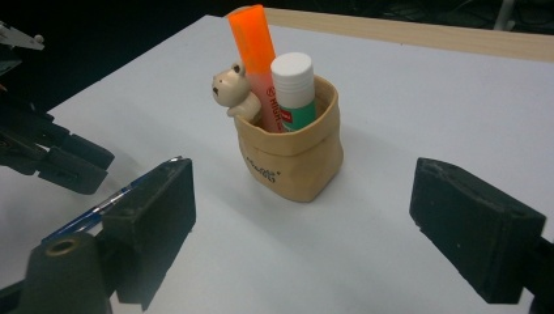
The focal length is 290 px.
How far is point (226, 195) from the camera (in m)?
0.25
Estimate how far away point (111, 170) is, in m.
0.31
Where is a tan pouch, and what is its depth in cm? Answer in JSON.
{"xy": [293, 160], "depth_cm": 18.8}
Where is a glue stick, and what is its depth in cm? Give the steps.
Pixel: (292, 66)
Endpoints: (277, 95), (314, 87)
Size in pixels = √((314 − 277)² + (95 − 87)²) = 38 px
Actual size ≈ 2.4 cm
Distance = focal length × actual size / size in pixels = 290 × 2.4 / 38 = 18.3 cm
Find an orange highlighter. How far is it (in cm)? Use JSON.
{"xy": [247, 20], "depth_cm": 18.3}
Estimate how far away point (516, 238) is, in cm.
6.3
